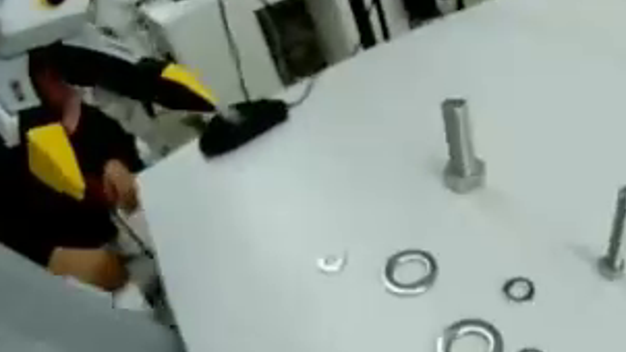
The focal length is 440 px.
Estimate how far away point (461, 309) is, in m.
0.239
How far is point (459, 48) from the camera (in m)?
0.523
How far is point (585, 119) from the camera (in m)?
0.338
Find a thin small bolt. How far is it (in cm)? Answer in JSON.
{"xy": [614, 259], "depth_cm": 21.9}
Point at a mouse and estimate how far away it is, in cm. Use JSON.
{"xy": [241, 121], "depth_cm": 45.8}
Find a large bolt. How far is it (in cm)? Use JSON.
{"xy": [463, 177], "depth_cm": 29.0}
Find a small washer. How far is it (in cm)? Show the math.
Position in the image: (413, 255)
Endpoints: (384, 272), (436, 272)
Span in pixels = 436 - 384 = 52 px
True span ~ 3.3 cm
Depth = focal length * true span / span in pixels = 440 * 3.3 / 52 = 27.9 cm
